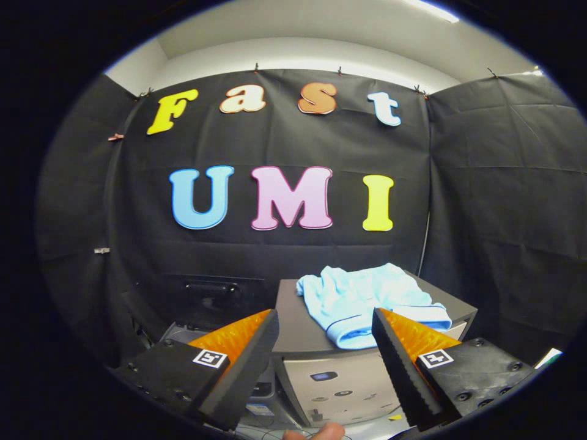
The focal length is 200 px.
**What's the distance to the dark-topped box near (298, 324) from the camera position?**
around 29.9 centimetres

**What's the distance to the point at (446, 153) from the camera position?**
around 75.9 centimetres

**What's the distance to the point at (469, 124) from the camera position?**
around 58.3 centimetres

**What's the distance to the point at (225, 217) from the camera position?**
around 85.1 centimetres

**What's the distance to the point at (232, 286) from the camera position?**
around 53.0 centimetres

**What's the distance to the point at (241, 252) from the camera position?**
around 85.7 centimetres

